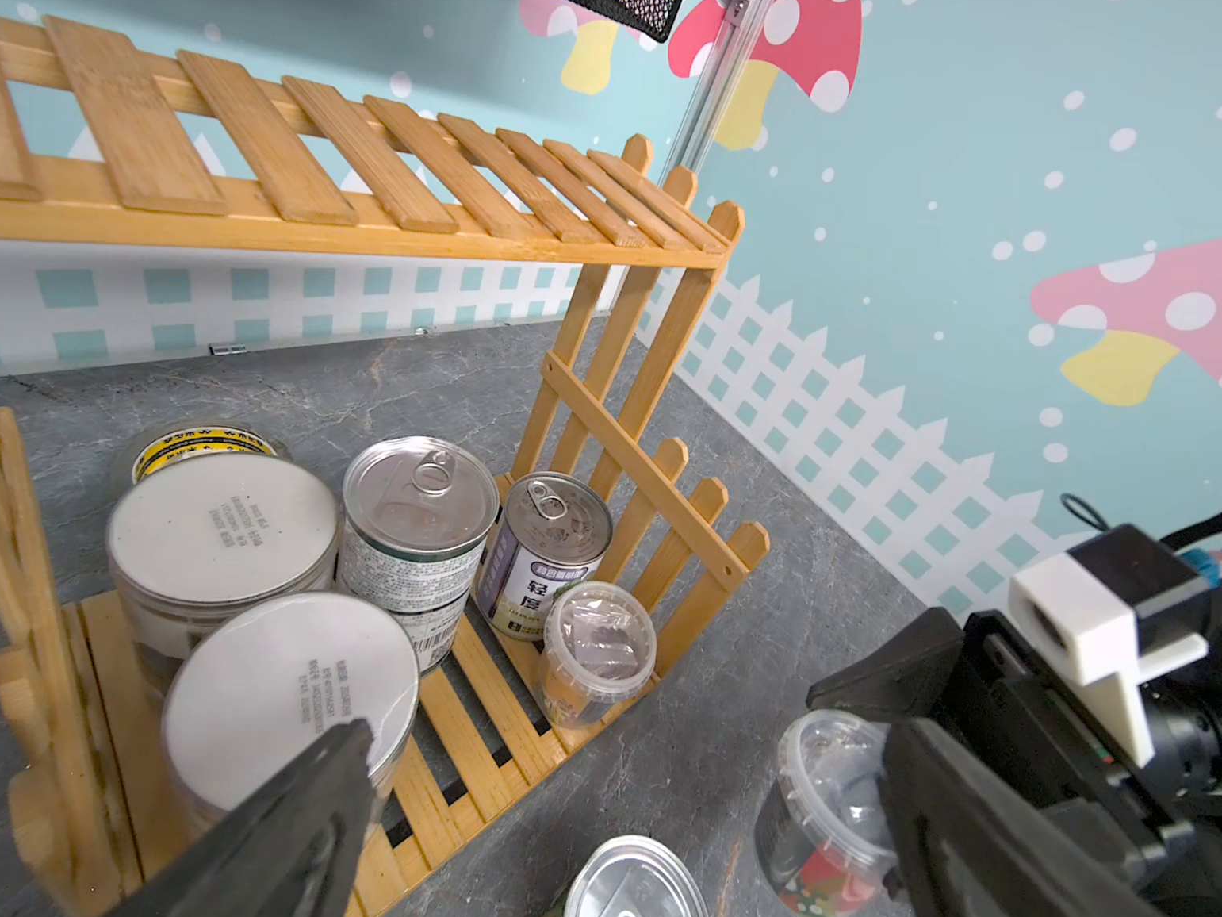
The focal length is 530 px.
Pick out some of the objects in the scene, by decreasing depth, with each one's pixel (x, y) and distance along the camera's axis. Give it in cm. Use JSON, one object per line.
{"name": "silver tin can", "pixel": [158, 447], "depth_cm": 36.9}
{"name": "silver tin can", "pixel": [555, 532], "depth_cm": 34.1}
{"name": "silver tin can", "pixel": [420, 512], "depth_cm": 26.4}
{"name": "large white-lidded can", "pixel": [193, 546], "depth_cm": 22.5}
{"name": "large white-lidded can", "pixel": [284, 671], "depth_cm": 20.5}

